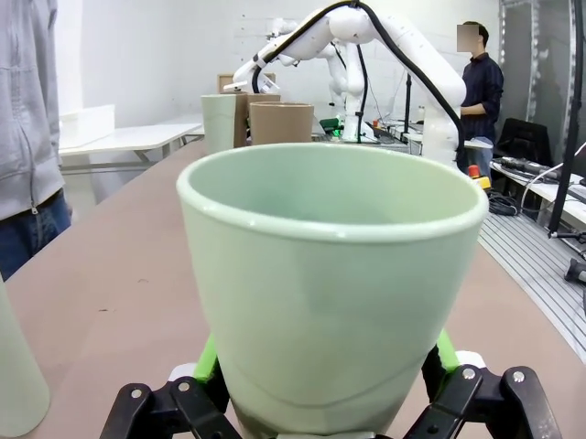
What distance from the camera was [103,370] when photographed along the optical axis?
20.3 centimetres

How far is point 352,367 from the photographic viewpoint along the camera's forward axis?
7.2 cm

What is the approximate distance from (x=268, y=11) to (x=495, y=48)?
2736 millimetres

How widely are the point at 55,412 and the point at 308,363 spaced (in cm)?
21.0

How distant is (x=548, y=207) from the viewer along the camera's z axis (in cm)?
78.7

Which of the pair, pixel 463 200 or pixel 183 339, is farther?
pixel 183 339

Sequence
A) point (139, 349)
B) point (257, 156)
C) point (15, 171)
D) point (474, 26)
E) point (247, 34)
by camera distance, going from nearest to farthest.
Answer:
point (257, 156) → point (139, 349) → point (15, 171) → point (474, 26) → point (247, 34)

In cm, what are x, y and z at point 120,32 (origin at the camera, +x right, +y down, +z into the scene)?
(-124.8, -139.2, 188.1)

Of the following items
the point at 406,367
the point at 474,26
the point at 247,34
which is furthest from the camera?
the point at 247,34

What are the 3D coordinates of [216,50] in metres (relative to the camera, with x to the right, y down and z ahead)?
(-0.845, -1.916, 3.236)

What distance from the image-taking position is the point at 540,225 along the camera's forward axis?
2.718 ft

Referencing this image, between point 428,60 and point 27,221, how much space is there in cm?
99.1

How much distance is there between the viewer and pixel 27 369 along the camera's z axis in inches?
5.93

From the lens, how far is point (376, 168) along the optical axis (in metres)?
0.108

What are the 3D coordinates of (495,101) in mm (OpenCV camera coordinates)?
(1487, -916, 2014)

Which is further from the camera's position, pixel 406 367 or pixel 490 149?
pixel 490 149

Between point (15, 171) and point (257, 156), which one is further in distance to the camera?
point (15, 171)

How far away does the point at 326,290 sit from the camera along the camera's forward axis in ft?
0.197

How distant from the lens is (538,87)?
252.8 centimetres

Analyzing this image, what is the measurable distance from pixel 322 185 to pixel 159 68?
10.759ft

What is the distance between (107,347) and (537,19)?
159.33 inches

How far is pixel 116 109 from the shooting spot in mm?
2038

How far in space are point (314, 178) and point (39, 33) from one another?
2.390ft
